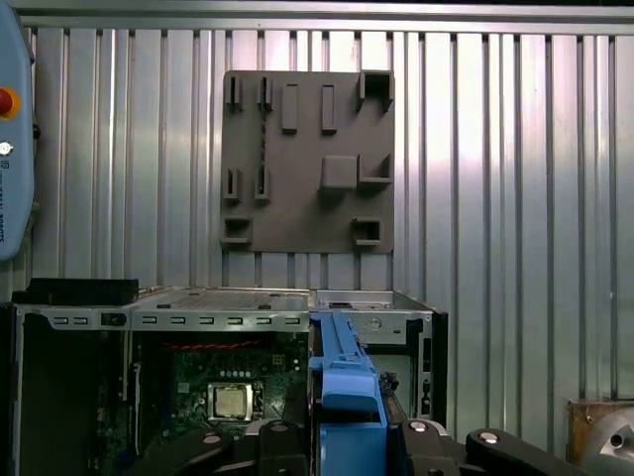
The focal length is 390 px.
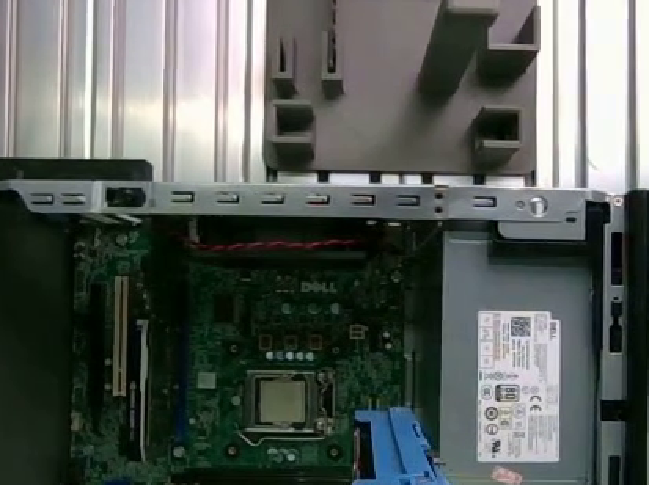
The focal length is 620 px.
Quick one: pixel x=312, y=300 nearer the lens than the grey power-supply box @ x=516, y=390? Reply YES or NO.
NO.
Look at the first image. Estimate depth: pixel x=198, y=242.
Approx. 469 millimeters.
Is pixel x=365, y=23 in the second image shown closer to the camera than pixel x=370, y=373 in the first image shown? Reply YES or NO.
NO.
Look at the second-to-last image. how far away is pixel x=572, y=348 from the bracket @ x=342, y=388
Approx. 475 millimeters.
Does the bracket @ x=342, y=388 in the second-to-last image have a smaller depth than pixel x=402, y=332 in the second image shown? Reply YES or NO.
YES.
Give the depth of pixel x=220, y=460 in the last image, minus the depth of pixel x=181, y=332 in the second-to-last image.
134 millimeters.
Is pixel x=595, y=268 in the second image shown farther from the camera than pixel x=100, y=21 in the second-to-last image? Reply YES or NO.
NO.
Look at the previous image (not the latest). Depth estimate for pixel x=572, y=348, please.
Approx. 476 millimeters.
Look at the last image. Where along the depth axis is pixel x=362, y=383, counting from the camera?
Approx. 447 millimeters.
